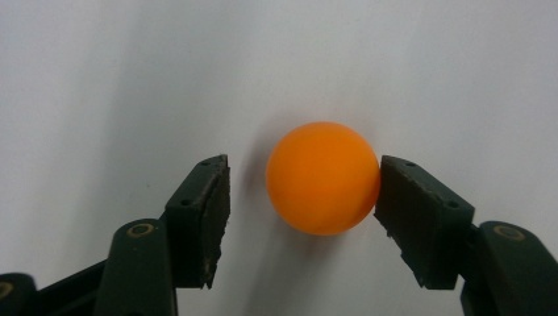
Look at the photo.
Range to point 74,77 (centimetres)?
Around 13.1 centimetres.
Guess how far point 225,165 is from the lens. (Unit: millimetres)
About 97 millimetres.
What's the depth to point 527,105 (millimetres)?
124 millimetres from the camera.
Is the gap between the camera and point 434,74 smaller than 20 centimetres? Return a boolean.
true
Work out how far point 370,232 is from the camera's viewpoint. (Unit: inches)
Close to 5.0 inches.
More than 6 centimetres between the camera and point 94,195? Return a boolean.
true
